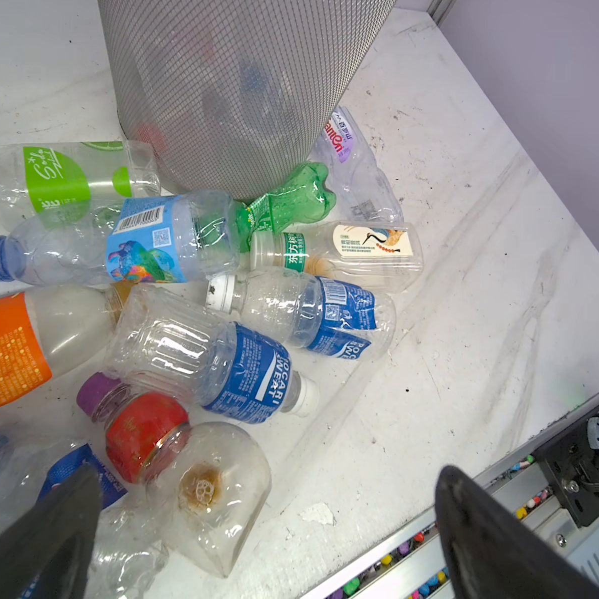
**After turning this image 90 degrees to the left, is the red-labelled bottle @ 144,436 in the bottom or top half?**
Bottom.

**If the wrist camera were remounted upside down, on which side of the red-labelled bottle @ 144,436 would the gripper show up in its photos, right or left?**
Left.

